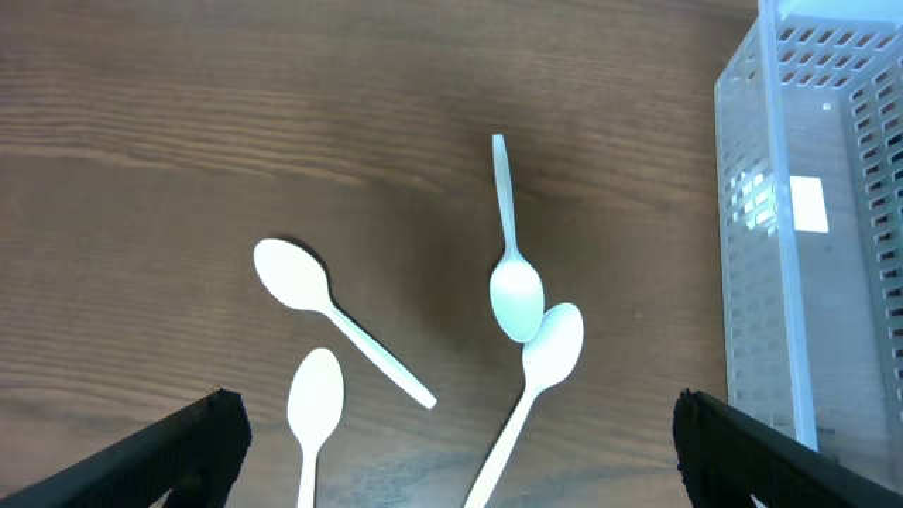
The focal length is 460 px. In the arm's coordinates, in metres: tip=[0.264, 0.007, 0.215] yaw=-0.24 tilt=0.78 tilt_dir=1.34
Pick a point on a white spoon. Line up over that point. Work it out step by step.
White spoon: at (515, 284)
Spot straight below the gripper: (455, 412)
Gap right in the image ≈ 0.042 m
Gap up in the image ≈ 0.085 m
Image right, in the arm's axes = (cos(yaw), sin(yaw)) = (cos(-0.24), sin(-0.24)) = (0.971, -0.238)
Image up, in the arm's axes = (-sin(yaw), cos(yaw)) = (0.238, 0.971)
Move = gap right × image right + gap up × image up = 0.042 × (0.971, -0.238) + 0.085 × (0.238, 0.971) = (0.061, 0.073) m
New position = tip + move = (0.264, 0.007) + (0.061, 0.073) = (0.325, 0.080) m
Length of the move = √(0.061² + 0.073²) = 0.095 m
Lined up before the move (within 0.02 m)? 0.095 ≥ 0.02, so no
